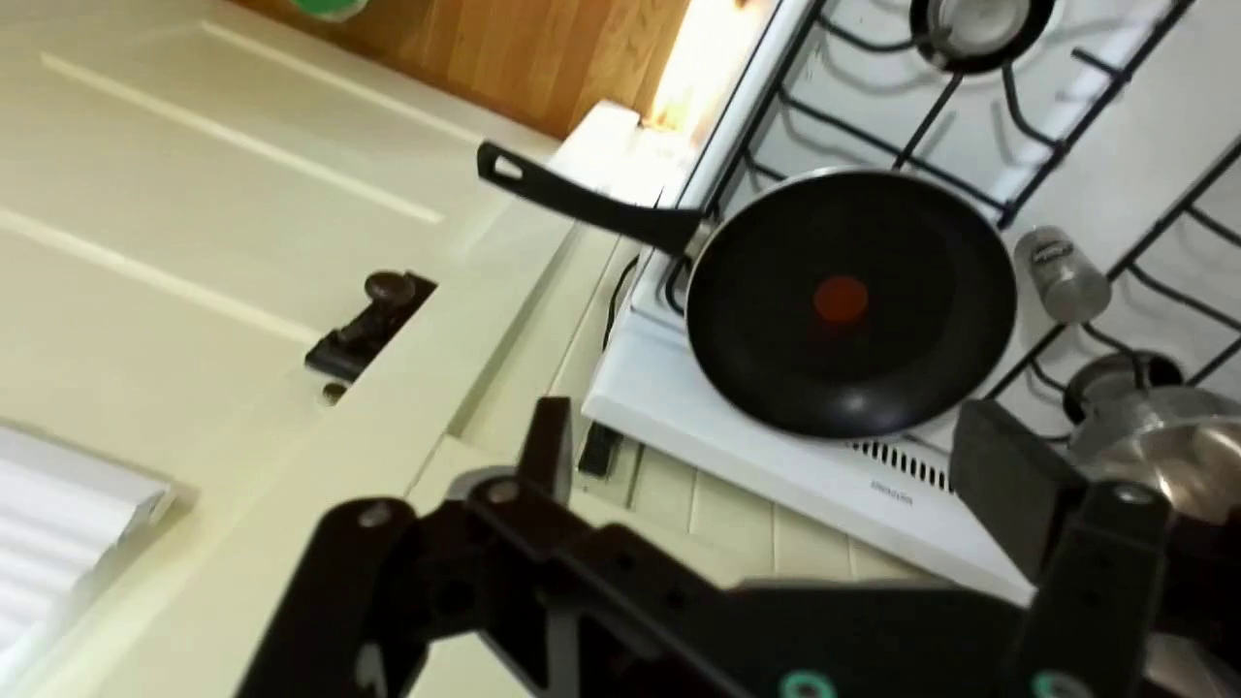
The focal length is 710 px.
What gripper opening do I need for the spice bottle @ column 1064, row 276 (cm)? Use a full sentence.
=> The spice bottle @ column 1064, row 276 has a width of 4.7 centimeters.
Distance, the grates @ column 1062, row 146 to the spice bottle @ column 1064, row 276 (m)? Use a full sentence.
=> The actual distance between the grates @ column 1062, row 146 and the spice bottle @ column 1064, row 276 is close to 0.118 meters.
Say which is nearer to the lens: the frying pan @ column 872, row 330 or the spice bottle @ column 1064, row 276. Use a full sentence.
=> The frying pan @ column 872, row 330 and the spice bottle @ column 1064, row 276 differ in depth, and the closer of them is the spice bottle.
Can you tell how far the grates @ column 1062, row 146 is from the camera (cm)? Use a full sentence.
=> From the viewpoint of this photo, the grates @ column 1062, row 146 is 57.5 centimeters away.
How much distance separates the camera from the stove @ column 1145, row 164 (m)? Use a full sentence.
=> The stove @ column 1145, row 164 has a depth from the camera of 0.571 meters.
